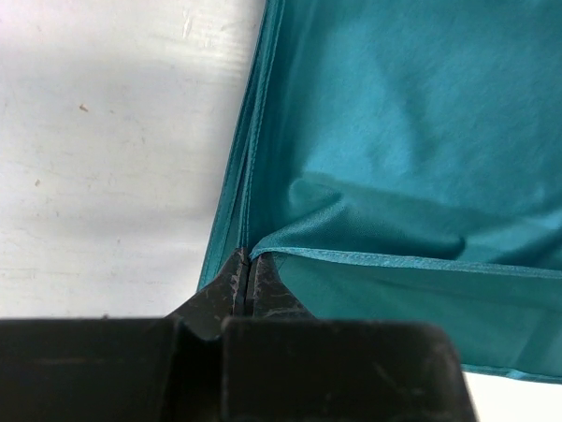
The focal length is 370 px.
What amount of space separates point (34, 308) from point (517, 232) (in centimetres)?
29.0

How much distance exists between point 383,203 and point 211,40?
125mm

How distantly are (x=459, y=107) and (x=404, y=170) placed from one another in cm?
4.6

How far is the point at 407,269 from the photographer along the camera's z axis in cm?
23.2

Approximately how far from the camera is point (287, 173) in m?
0.20

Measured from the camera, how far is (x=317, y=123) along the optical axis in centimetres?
19.3

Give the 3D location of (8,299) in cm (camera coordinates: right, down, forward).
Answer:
(-14.4, 4.7, 18.6)

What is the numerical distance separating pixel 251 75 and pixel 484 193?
15.5 cm

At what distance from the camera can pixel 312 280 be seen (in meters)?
0.22

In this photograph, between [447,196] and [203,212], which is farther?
[447,196]

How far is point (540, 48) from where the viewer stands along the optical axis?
0.20m

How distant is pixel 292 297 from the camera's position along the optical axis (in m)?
0.09

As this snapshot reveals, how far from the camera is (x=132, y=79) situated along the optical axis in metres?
0.17

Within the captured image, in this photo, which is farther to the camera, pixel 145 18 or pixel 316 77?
pixel 316 77

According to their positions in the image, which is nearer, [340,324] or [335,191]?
[340,324]

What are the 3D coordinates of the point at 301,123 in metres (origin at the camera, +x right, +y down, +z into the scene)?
(0.011, -0.045, 0.191)

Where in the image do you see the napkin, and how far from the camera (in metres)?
(396,139), 0.202 metres

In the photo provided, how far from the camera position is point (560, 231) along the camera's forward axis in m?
0.24
